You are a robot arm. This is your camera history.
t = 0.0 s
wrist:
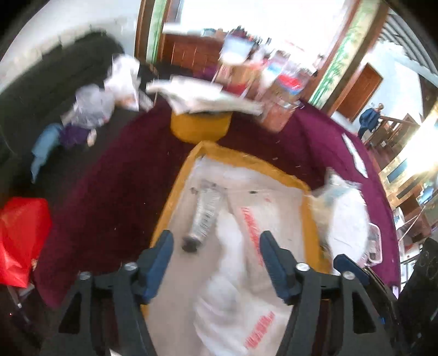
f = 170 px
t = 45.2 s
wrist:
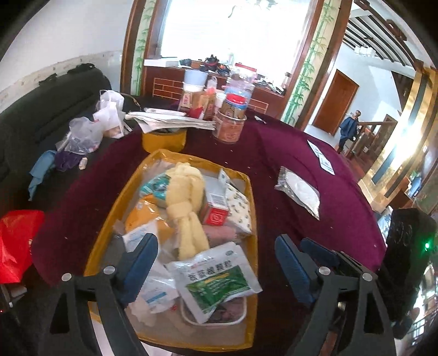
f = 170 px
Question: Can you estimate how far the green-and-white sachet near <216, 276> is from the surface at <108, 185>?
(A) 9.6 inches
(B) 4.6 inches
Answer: (A)

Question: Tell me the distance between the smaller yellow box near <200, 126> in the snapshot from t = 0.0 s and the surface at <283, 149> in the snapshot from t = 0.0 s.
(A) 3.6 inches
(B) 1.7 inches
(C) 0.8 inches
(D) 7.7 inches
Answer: (D)

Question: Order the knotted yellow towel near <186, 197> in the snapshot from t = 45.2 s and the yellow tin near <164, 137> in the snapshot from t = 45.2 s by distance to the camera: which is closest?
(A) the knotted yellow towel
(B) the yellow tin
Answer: (A)

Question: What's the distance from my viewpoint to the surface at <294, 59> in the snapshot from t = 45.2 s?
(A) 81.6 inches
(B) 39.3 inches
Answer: (B)

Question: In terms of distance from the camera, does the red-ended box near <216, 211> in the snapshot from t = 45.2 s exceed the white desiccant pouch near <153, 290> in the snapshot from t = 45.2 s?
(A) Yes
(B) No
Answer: (A)

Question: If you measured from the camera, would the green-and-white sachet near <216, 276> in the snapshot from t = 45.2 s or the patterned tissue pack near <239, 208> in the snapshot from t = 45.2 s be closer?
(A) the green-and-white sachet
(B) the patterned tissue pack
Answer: (A)

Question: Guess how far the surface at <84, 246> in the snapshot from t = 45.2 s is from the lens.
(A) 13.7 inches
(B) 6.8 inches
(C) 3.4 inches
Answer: (B)

